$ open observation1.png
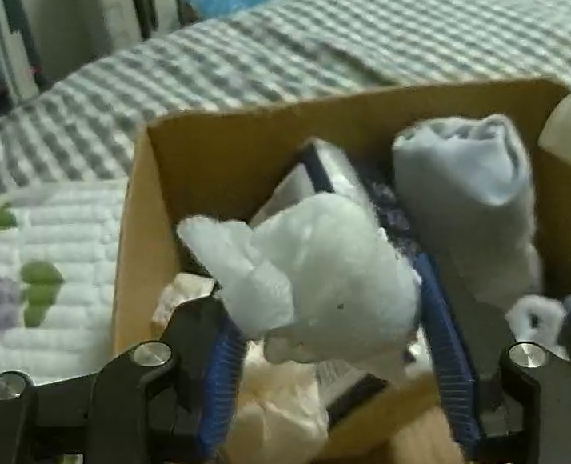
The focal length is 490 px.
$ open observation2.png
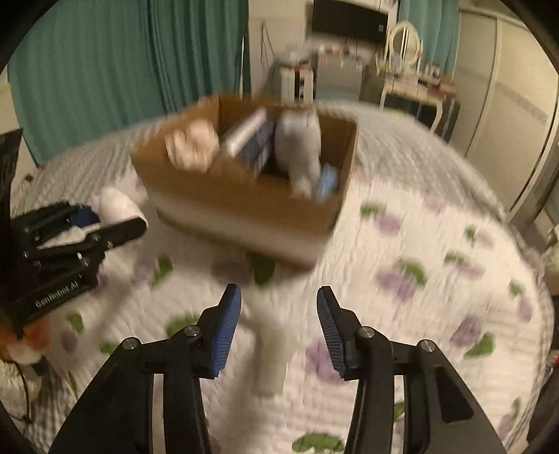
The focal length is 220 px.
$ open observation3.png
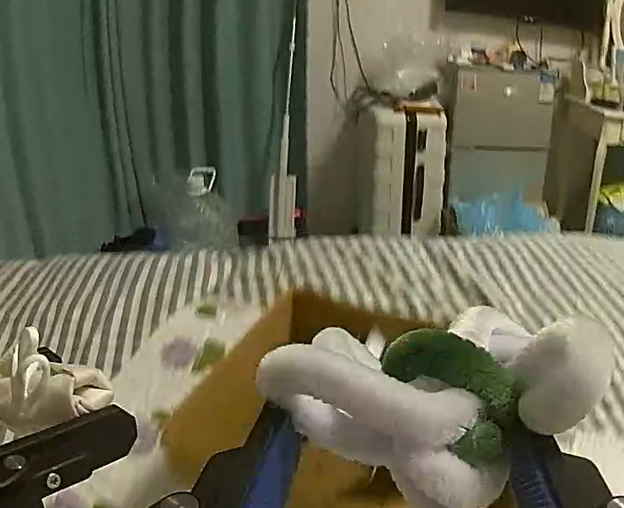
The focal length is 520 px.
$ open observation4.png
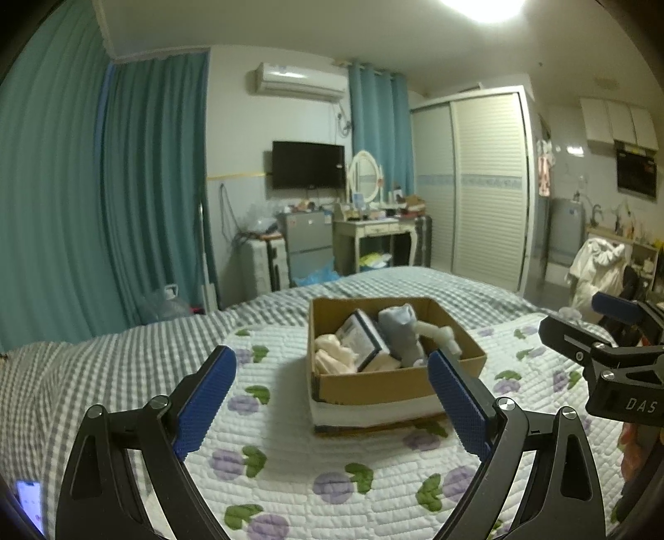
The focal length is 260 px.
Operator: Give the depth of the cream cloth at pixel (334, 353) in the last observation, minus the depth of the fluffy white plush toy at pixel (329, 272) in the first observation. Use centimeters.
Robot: 21.9
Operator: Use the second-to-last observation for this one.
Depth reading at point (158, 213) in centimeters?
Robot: 208.7
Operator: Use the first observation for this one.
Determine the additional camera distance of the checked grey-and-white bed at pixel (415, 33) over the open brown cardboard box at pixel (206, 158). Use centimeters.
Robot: 22.4
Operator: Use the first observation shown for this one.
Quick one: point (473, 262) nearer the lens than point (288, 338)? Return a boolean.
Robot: False
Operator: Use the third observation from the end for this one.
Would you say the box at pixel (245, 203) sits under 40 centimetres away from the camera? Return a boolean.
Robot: True
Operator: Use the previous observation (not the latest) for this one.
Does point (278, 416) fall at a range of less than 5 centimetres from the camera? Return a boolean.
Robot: False
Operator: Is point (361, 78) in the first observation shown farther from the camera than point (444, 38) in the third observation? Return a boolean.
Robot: False
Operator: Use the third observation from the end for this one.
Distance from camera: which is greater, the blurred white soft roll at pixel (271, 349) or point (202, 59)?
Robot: point (202, 59)
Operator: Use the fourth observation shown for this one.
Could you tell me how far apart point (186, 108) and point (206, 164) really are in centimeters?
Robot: 56.0
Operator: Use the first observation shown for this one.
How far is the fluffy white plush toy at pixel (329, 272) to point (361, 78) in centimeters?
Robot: 34.2
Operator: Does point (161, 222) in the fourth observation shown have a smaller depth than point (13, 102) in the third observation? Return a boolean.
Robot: False
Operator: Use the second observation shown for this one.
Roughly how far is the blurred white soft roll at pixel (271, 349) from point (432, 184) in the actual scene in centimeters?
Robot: 39.4
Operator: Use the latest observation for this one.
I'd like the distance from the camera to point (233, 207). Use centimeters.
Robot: 193.1
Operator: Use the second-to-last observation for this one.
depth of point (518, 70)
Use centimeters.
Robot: 169.8
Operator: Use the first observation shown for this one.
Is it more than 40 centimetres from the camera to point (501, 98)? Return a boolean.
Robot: False
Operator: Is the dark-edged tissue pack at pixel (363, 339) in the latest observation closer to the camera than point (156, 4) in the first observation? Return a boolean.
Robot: True
